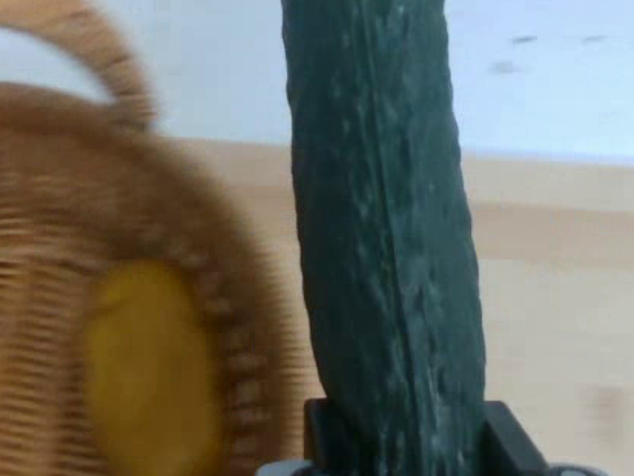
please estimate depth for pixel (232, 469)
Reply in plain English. Roughly 30.9 centimetres from the viewpoint.
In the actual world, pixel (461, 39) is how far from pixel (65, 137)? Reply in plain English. About 19.5 centimetres.
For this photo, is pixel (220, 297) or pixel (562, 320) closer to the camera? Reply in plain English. Pixel (220, 297), it seems.
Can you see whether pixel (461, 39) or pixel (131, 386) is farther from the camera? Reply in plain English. It would be pixel (461, 39).
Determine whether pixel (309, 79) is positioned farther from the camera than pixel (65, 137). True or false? false
